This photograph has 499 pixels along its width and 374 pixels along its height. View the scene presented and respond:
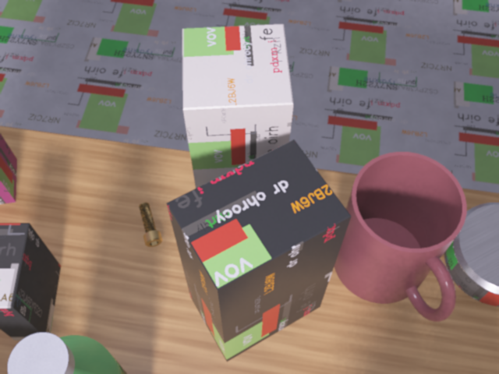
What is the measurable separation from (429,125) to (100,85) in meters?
0.837

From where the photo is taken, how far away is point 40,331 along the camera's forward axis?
47.0 cm

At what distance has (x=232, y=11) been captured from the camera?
5.484ft

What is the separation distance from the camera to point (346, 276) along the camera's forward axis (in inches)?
19.69

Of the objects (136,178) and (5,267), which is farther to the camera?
(136,178)

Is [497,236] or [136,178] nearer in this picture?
[497,236]

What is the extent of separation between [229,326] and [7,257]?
16.9 centimetres

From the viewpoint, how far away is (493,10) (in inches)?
65.98

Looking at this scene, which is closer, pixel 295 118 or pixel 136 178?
pixel 136 178

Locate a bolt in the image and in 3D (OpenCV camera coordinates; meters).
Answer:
(150, 226), at (-0.088, 0.035, 0.530)

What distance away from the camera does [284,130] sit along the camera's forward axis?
1.278 feet

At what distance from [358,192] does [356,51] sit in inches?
47.43

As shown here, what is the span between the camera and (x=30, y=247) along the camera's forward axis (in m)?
0.449

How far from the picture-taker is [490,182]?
140.8 centimetres

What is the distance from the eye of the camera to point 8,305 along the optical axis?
41.6cm

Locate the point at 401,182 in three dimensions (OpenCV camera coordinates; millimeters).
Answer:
(122, -3, 484)

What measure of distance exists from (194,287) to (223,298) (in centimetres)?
9.7

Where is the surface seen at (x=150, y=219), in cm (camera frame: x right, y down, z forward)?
(-8.8, 2.9, 53.3)
